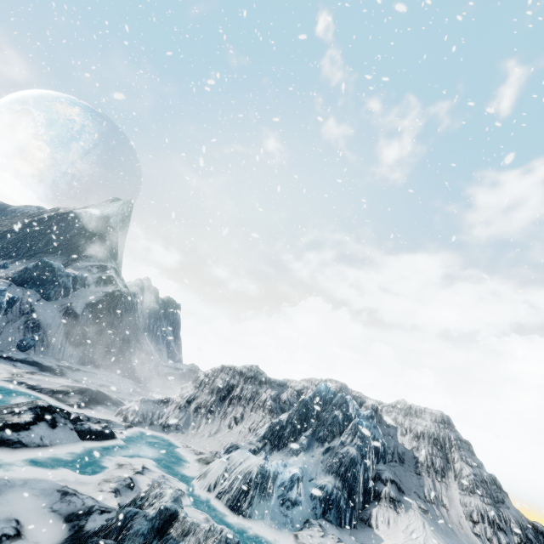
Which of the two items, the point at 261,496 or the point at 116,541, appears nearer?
the point at 116,541

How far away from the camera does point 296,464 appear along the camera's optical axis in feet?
39.7

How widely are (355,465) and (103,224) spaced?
60.0m

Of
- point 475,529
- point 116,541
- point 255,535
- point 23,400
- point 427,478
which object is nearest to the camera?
point 116,541

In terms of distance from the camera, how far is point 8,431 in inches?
342

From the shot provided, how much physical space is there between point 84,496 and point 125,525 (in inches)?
86.9

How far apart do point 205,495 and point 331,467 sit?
19.2 feet

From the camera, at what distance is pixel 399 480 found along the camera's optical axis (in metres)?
12.8

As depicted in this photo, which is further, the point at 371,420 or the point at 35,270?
the point at 35,270

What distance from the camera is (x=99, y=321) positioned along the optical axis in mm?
34250

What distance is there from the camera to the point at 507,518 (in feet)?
38.1

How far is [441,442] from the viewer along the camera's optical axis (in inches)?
573

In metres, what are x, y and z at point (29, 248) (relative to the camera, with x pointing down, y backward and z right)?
(-3.71, -43.16, -38.50)

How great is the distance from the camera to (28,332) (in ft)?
88.8

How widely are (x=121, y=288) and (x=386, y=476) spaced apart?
4195cm

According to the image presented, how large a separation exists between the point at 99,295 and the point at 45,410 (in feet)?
103

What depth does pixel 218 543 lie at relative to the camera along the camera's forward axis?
5.05 metres

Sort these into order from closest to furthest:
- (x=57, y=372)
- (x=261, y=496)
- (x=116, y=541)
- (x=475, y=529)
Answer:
(x=116, y=541) → (x=261, y=496) → (x=475, y=529) → (x=57, y=372)

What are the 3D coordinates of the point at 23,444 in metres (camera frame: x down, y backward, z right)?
(5.45, -8.61, -7.87)

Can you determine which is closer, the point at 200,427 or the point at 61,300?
the point at 200,427

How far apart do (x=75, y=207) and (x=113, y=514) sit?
2545 inches

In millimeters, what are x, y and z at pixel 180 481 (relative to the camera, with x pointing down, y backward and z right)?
(7914, -10273, -3451)

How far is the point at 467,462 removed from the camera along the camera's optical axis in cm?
1368
